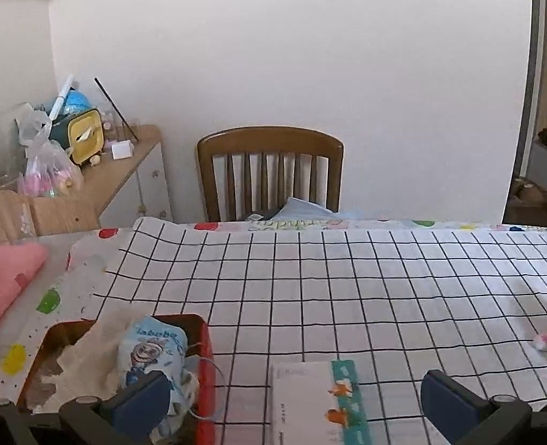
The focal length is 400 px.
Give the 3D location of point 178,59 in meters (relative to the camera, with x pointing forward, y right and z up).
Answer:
(1.172, -0.301, 0.521)

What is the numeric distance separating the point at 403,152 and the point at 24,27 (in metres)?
1.297

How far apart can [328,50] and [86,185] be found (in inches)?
32.02

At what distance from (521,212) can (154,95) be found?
2437 millimetres

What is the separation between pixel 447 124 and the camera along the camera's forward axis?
1.283 meters

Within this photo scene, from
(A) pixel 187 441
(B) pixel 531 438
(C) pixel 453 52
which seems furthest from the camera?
(C) pixel 453 52

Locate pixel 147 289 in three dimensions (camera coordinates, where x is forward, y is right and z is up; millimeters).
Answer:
(539, -178, -91)

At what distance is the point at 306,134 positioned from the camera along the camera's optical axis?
1.166 m

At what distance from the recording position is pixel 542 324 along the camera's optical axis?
43.4 centimetres

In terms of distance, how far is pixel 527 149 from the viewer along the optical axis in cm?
276.6

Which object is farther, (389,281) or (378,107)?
(378,107)

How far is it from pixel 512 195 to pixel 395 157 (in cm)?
186.9

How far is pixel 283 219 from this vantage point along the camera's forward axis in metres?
1.119

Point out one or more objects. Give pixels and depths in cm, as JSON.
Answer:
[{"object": "beige cloth", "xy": [92, 361], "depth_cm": 30.4}, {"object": "white booklet", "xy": [319, 415], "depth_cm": 32.2}, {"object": "blue printed mask", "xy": [153, 351], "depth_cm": 30.8}, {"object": "tin", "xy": [207, 367], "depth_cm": 34.6}, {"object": "checked cloth", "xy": [380, 286], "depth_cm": 52.7}]

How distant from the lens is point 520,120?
1.268 m

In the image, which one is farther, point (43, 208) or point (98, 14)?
point (98, 14)

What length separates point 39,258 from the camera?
59.5 cm

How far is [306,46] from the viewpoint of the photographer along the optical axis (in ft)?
3.841
